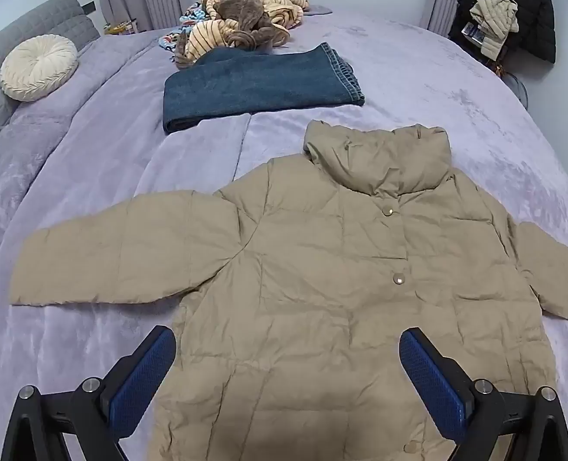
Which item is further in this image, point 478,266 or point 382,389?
point 478,266

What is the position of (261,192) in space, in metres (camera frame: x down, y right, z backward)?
(-0.055, -0.033, -0.386)

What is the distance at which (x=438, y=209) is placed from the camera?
0.370 m

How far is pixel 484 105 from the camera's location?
2.008 ft

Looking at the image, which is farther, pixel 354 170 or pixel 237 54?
pixel 237 54

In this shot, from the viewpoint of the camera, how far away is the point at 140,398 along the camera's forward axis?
2.62 inches

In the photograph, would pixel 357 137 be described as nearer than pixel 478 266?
No

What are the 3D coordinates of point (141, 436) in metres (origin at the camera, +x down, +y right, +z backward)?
(0.250, -0.178, -0.222)

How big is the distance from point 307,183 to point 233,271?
0.548ft

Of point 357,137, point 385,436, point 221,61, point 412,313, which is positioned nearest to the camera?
point 385,436

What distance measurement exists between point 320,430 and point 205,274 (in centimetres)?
22.3

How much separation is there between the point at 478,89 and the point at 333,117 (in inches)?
25.76

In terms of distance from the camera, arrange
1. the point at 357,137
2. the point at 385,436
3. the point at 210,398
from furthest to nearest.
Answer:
the point at 357,137 → the point at 210,398 → the point at 385,436

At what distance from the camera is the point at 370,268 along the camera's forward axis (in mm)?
337

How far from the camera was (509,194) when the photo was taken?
419mm

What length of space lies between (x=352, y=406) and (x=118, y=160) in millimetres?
565

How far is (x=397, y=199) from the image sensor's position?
1.254 ft

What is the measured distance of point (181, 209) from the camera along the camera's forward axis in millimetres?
365

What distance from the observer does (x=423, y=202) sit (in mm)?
378

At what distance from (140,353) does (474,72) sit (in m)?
1.231

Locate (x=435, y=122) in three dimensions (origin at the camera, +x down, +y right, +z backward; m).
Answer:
(-0.264, 0.361, -0.532)

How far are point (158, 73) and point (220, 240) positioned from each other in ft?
1.999

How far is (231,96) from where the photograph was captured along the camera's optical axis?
52.9cm
